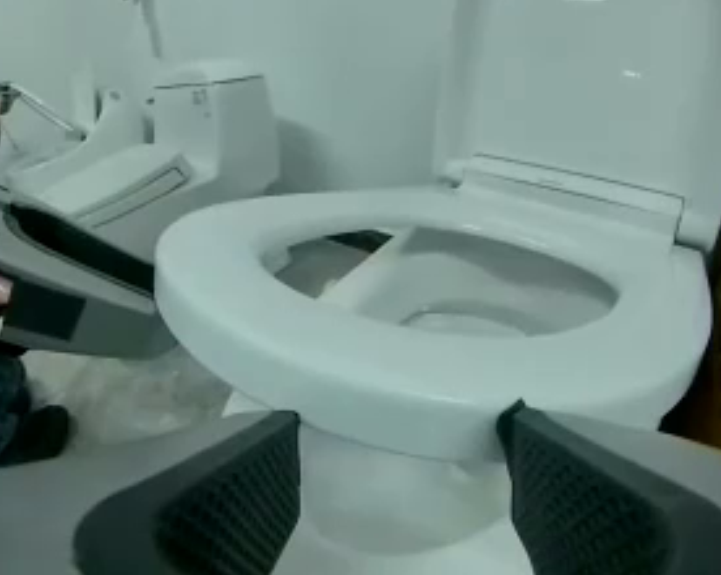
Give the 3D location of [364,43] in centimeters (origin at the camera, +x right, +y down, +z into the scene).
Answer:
(0.0, -60.2, 85.9)

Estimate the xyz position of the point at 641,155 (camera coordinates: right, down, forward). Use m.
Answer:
(0.344, -0.153, 0.393)

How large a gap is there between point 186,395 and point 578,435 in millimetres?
940

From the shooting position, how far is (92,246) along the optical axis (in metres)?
0.201

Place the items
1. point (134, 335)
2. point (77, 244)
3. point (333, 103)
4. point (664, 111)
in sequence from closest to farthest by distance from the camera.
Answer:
point (134, 335), point (77, 244), point (664, 111), point (333, 103)

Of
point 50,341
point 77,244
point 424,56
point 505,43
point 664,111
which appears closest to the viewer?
point 50,341

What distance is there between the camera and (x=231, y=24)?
1098mm

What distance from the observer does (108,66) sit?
70.29 inches

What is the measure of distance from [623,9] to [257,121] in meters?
0.863

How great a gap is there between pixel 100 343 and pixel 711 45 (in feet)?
1.890

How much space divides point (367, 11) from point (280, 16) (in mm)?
316

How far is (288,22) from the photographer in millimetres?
958

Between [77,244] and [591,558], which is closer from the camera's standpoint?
[591,558]

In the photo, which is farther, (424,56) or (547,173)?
(424,56)

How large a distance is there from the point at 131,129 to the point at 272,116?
101.6 centimetres

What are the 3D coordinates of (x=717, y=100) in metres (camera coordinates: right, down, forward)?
(0.384, -0.189, 0.294)

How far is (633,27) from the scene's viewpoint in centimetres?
33.5

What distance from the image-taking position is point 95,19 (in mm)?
1650

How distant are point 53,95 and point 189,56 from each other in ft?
4.402

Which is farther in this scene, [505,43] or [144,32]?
[144,32]

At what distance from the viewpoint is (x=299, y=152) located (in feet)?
4.010

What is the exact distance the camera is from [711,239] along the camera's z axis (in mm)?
338

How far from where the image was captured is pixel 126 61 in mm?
1644
